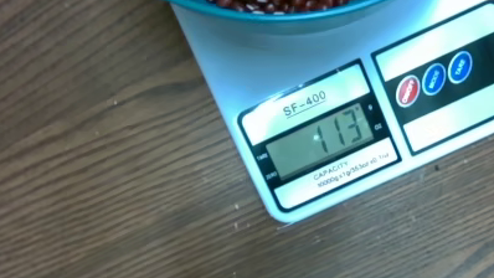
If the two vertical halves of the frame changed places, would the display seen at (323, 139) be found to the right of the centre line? no
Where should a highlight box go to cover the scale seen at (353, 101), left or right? right
